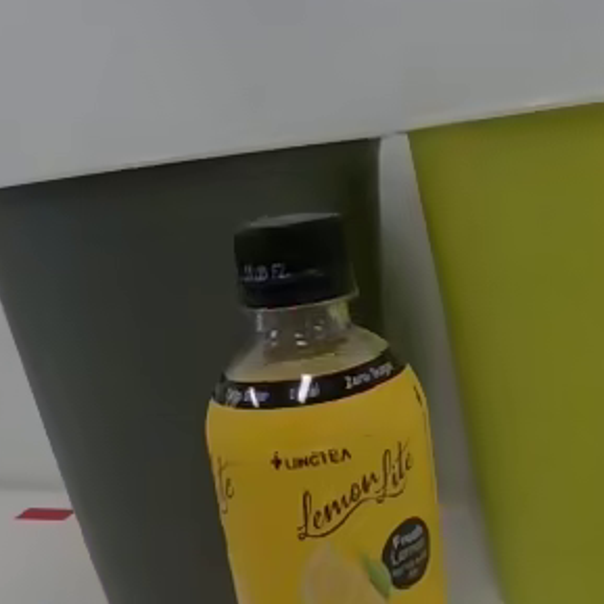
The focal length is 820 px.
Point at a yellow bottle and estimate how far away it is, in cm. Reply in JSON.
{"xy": [324, 467], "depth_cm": 20.6}
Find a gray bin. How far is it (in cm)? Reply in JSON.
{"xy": [122, 318], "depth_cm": 32.6}
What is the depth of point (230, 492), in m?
0.217
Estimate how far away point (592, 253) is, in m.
0.278
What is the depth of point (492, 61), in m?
0.448
